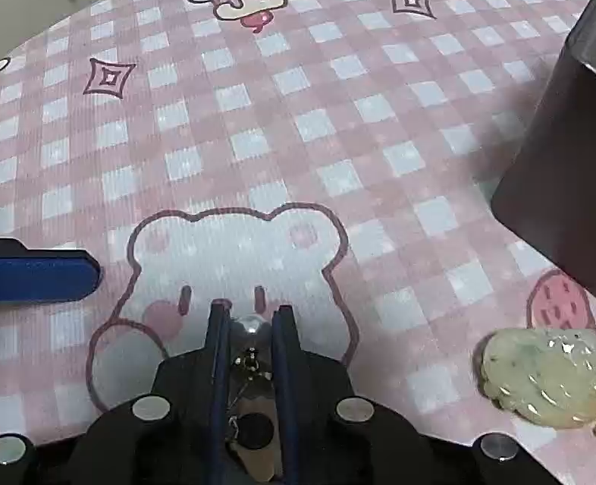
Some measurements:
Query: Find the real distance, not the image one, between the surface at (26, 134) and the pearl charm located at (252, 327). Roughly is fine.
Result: approx. 124 mm
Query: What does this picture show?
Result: A dark gripper holds a small pearl-like charm over a pink and white checked tablecloth with a cartoon bear, with a pale green carved piece, a dark box-like object and a blue object around it.
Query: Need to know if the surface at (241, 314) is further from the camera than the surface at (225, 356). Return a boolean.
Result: true
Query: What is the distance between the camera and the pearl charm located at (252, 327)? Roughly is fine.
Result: approx. 126 mm
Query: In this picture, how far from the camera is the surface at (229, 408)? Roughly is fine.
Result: approx. 115 mm
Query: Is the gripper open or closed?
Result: Nearly closed, around a small item
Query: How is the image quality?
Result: Slightly soft and grainy, but clear enough
